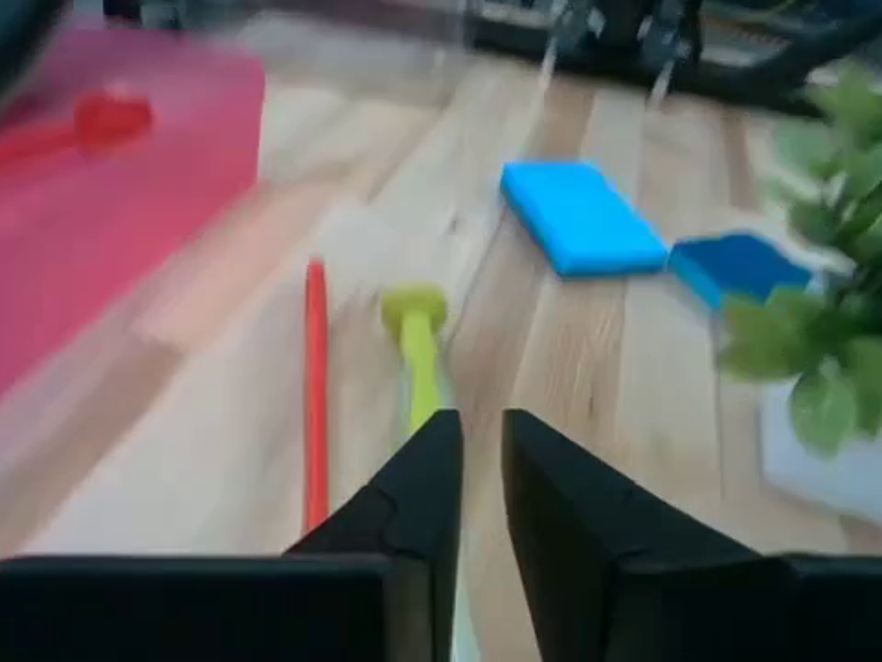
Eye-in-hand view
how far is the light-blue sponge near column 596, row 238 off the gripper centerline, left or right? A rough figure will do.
3 in right
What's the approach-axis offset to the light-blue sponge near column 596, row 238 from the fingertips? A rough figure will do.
9 in
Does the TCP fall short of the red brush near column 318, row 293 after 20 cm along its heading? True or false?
False
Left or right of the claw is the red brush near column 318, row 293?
Left
